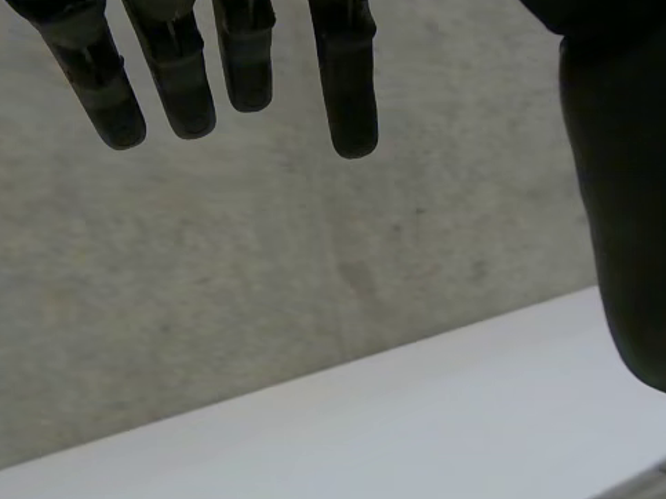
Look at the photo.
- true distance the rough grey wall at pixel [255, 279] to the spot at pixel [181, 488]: 28 centimetres
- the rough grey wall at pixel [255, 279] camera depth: 65 centimetres
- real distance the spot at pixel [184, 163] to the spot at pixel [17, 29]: 21 centimetres
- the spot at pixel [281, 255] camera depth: 66 centimetres
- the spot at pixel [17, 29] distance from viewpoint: 57 centimetres
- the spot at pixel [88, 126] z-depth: 59 centimetres
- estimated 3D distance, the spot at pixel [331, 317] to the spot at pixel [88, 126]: 35 centimetres
